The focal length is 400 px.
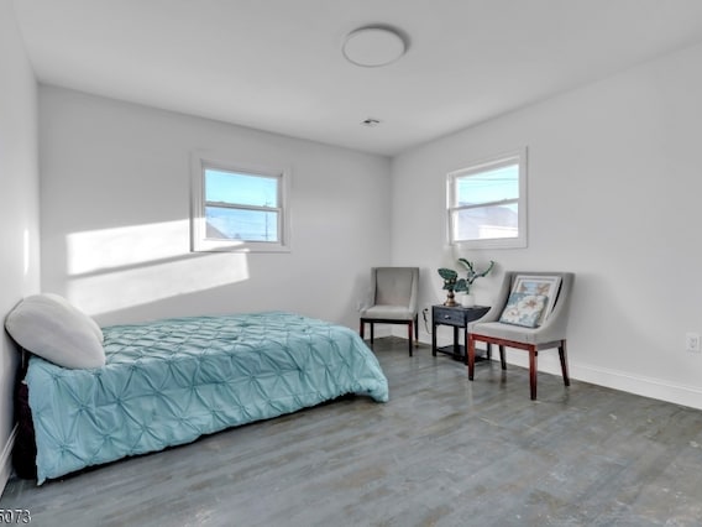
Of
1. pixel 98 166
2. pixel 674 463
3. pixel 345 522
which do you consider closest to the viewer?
pixel 345 522

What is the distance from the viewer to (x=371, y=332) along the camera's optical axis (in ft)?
14.7

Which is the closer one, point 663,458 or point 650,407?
point 663,458

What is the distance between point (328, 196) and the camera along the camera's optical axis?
4659 mm

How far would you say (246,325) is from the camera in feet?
10.2

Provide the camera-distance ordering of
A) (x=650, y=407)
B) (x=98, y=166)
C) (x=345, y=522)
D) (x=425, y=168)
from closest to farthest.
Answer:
(x=345, y=522)
(x=650, y=407)
(x=98, y=166)
(x=425, y=168)

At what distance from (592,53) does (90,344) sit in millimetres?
3496

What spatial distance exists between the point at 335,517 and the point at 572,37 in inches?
115

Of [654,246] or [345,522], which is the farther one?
[654,246]

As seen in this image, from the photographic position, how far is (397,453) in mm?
2023

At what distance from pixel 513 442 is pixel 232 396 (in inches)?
62.8

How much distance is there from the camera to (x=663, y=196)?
8.87ft

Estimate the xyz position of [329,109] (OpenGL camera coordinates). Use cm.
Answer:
(-19, 140, -362)

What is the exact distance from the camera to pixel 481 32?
2.41 meters

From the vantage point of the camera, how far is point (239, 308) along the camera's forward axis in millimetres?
4054

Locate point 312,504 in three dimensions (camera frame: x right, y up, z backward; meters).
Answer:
(-0.16, -0.98, -1.62)

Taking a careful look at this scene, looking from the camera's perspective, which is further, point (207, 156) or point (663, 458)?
point (207, 156)

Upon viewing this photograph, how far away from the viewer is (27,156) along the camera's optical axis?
2.62 metres

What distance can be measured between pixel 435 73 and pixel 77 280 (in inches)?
128

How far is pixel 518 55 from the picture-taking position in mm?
2640

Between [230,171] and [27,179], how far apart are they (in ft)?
5.65

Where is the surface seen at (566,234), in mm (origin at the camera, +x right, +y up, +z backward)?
(1797, 242, -3273)

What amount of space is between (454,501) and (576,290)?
2253 millimetres
